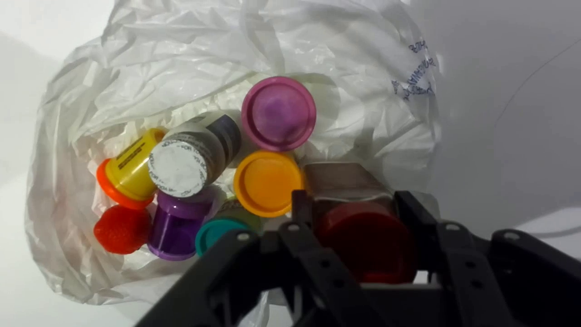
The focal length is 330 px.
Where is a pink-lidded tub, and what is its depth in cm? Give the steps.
Location: (278, 113)
Endpoints: (241, 113), (316, 113)
Span in pixels = 316 - 241 = 75 px
Actual span ≈ 5.0 cm
Distance from the camera = focal length × actual span / span in pixels = 330 × 5.0 / 75 = 22.0 cm
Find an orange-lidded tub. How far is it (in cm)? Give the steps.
Location: (268, 183)
Endpoints: (249, 212), (285, 153)
Span in pixels = √((285 - 249)² + (212 - 153)²) = 69 px
Actual span ≈ 5.2 cm
Distance from the camera = focal length × actual span / span in pixels = 330 × 5.2 / 69 = 24.9 cm
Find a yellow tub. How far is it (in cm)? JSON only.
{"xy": [135, 159], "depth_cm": 25.9}
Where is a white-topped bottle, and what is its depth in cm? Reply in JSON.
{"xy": [195, 154], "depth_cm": 20.5}
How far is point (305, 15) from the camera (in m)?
0.22
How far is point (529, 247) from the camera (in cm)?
11.1
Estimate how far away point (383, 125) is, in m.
0.24
